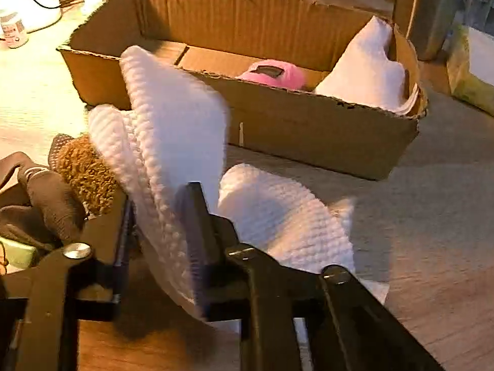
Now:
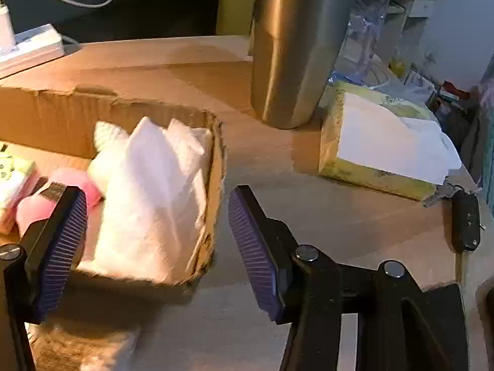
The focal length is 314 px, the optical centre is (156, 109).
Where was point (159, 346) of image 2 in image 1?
[365, 217]
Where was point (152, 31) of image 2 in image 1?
out of view
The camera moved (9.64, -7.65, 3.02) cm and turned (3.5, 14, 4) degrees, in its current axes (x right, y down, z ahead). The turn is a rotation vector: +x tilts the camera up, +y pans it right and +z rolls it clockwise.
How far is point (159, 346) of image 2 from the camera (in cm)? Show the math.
In image 1: (365, 217)
Lens distortion: too large to triangulate
Estimated depth ≈ 15.5 cm
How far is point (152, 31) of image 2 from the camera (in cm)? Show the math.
In image 1: out of view, so can't triangulate
Estimated depth ≈ 91.4 cm
